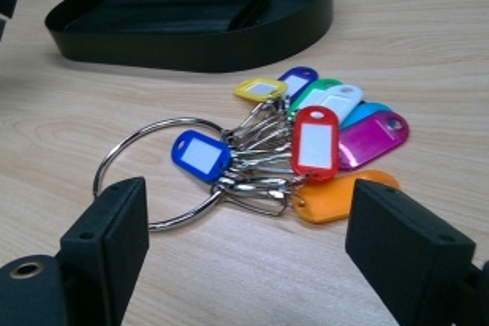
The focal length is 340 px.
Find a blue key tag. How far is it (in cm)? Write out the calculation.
Position in the image: (200, 154)
Edge pixels: (190, 173), (210, 138)
Apparent span = sqrt((210 - 190)^2 + (173 - 138)^2) = 40 px
True span ≈ 2.1 cm
Distance from the camera = focal length * true span / apparent span = 340 * 2.1 / 40 = 17.9 cm
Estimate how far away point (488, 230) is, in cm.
13.2
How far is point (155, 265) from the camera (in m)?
0.153
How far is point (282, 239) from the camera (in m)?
0.148
